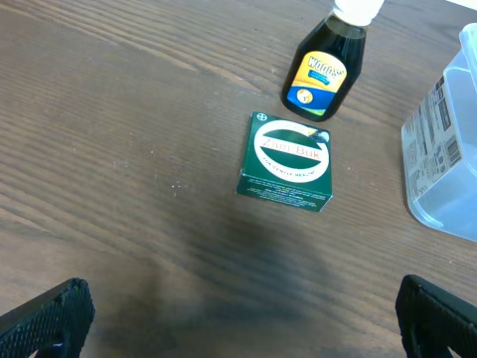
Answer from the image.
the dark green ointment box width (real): 6.3 cm
